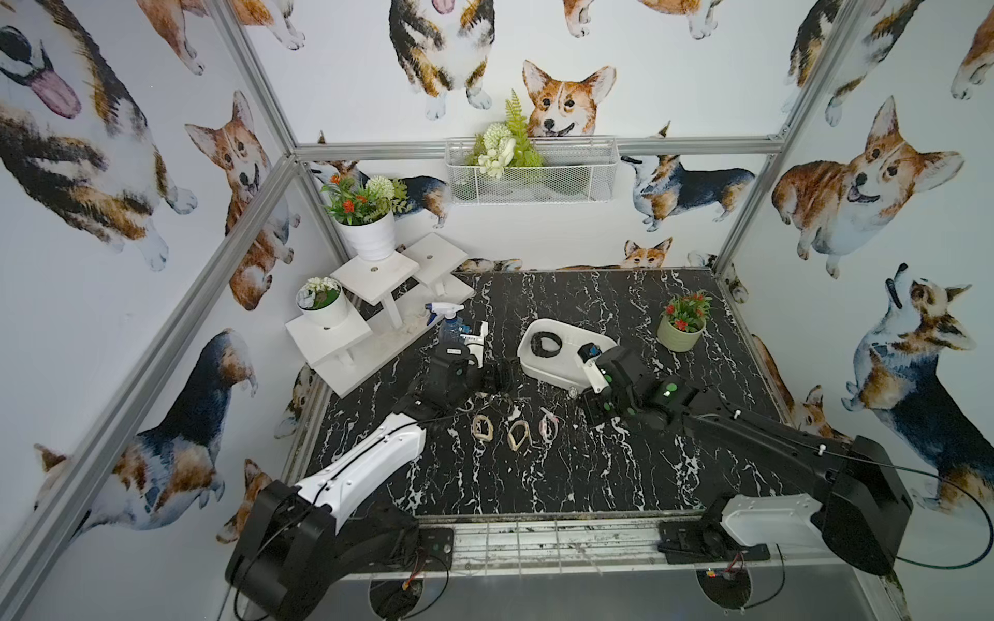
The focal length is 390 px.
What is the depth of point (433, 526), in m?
0.787
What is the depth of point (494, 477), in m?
0.844
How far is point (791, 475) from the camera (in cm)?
47.5
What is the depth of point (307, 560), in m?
0.397
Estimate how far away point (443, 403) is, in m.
0.641
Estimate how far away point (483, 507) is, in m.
0.802
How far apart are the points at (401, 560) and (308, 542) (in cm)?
33.3
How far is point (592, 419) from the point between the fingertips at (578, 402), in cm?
11.2
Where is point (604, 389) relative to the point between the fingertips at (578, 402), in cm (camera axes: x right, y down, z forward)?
3.5, -4.8, -9.9
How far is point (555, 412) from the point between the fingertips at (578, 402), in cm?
12.9
